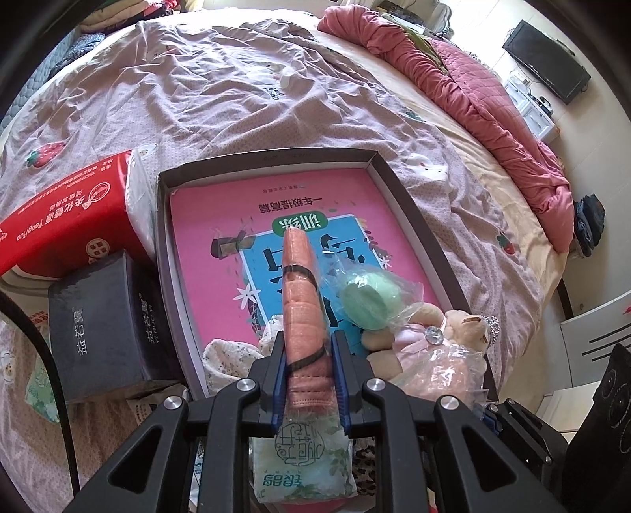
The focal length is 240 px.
(1) How far from the camera would you say the folded salmon cloth at column 302, row 292 is?
Solution: Roughly 0.108 metres from the viewpoint.
(2) Depth comparison between the dark tray at column 418, row 221 and the spot at column 238, row 291: which is farther?
Solution: The dark tray at column 418, row 221 sits farther back.
(3) What depth would a depth sensor at the camera report for the spot at column 445, row 263?
Solution: About 0.205 metres from the camera.
(4) Depth of the spot at column 314, row 347 from the viewer?
Solution: Roughly 0.097 metres from the viewpoint.
(5) closest to cam between the spot at column 219, row 388 and the spot at column 316, row 233?
Solution: The closer one is the spot at column 219, row 388.
(6) Compute the depth of the spot at column 414, row 381 in camera coordinates.
Solution: I'd say 0.116 metres.
(7) what is distance between the spot at column 316, row 233 and the spot at column 219, row 388
Solution: I get 0.142 metres.
(8) How far off is the spot at column 351, row 92 from whoever took this picture?
Solution: Somewhere near 0.339 metres.
